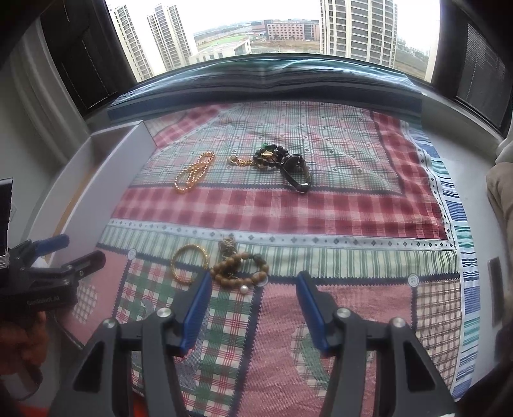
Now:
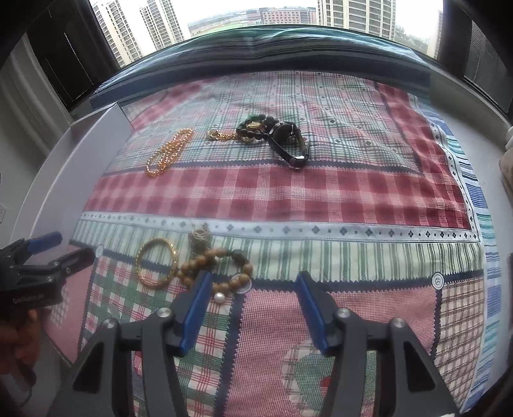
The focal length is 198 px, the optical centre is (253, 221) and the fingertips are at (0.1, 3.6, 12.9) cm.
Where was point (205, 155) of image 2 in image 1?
[227, 178]
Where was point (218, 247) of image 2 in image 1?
[242, 252]
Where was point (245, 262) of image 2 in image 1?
[263, 263]
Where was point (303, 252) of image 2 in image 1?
[306, 256]
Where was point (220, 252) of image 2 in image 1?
[244, 255]
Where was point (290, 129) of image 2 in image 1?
[297, 160]
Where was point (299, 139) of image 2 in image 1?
[304, 168]
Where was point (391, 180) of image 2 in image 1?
[376, 201]
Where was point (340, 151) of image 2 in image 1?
[336, 178]
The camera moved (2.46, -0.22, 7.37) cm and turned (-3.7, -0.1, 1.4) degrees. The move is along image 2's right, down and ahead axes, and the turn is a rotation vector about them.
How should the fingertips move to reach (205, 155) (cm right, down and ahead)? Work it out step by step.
Match in image 1: (227, 178)
Lens distortion: too large to triangulate
Depth by eye ≈ 29.4 cm
Right of the camera ≈ -7.6 cm
Down from the camera ≈ -10.4 cm
Offset = (right, down, depth) - fingertips = (-7.6, -10.4, 29.4) - (0.1, 3.6, 12.9) = (-7.7, -14.0, 16.5) cm
Between the fingers? no
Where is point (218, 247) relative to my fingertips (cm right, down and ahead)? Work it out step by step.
Match in image 1: (242, 252)
Lens distortion: small
With the camera's turn undone = (242, 252) rotated by (3.7, 0.1, -1.4) degrees = (243, 239)
Parallax in x = 243 - 218 = 25 px
Pixels from centre = 243 - 253 = -10 px
Depth = (focal length * move right - pixels from centre * move ahead) / parallax = (198 * 2.46 - (-10) * 7.37) / 25 = (487.08 - (-73.7)) / 25 = 560.78 / 25 = 22.4 cm
Right of the camera = (x - centre x) * depth / focal length = (218 - 253) * 22.4 / 198 = -4.0 cm
Down from the camera = (y - centre y) * depth / focal length = (247 - 221) * 22.4 / 198 = 2.9 cm
Offset = (right, down, depth) - fingertips = (-4.0, 2.9, 22.4) - (0.1, 3.6, 12.9) = (-4.1, -0.7, 9.5) cm
Between the fingers? no
